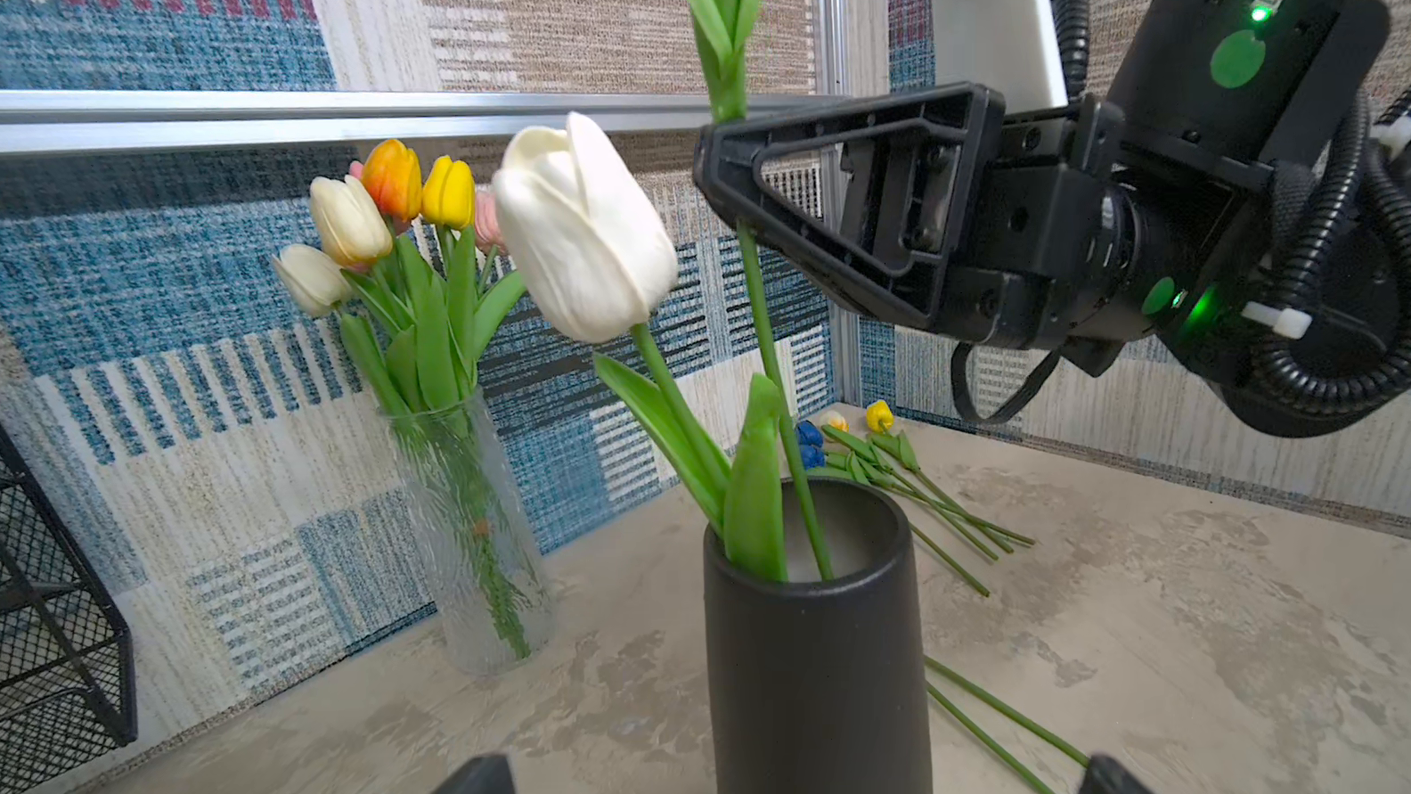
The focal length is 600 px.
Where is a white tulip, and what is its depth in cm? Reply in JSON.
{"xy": [587, 243], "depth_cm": 12.8}
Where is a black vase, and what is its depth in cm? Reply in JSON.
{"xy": [819, 707], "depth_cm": 18.8}
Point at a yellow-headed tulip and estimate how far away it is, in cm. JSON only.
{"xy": [451, 199], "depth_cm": 40.6}
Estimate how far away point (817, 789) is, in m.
0.201
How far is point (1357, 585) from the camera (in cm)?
46.9
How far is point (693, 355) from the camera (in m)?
0.754
